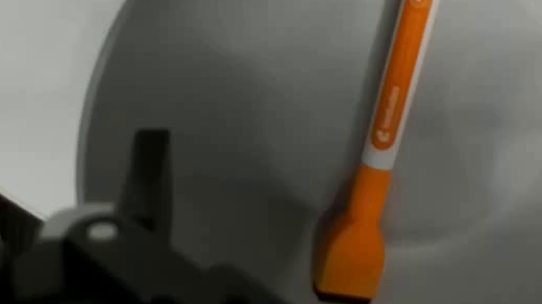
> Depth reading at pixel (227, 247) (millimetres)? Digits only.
222
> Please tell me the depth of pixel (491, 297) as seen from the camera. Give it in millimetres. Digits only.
241
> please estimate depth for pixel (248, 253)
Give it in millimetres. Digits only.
226
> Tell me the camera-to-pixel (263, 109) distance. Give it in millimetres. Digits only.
228
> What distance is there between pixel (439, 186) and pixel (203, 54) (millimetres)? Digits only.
87
